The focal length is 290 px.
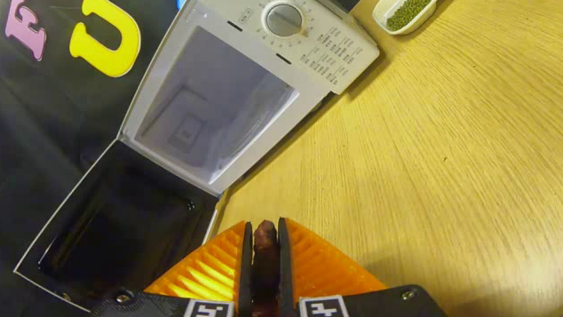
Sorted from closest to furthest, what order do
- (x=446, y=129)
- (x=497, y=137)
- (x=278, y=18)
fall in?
(x=497, y=137), (x=446, y=129), (x=278, y=18)

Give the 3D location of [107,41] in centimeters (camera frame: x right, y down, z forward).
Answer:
(-57.0, -41.4, 75.1)

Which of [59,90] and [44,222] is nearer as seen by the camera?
[44,222]

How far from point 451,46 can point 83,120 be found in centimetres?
122.4

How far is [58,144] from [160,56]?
103.7cm

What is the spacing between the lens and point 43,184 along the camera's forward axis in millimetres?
867

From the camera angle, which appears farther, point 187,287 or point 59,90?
point 59,90

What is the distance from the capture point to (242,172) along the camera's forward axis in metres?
0.457

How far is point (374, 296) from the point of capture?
7.6 cm

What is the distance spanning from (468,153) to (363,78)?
0.203 metres

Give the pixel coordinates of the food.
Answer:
(265, 248)

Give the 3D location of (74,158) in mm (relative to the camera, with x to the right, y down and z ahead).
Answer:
(-861, 42, 1002)

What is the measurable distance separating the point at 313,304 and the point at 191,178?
16.87 inches

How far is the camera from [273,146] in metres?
0.445

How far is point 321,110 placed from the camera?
1.226 feet

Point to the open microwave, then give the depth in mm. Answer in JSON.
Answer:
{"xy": [257, 61], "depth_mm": 305}

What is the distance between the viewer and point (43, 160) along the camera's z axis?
90.6cm

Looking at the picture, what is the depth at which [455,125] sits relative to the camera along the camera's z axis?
164mm

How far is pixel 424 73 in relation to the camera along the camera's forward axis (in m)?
0.221
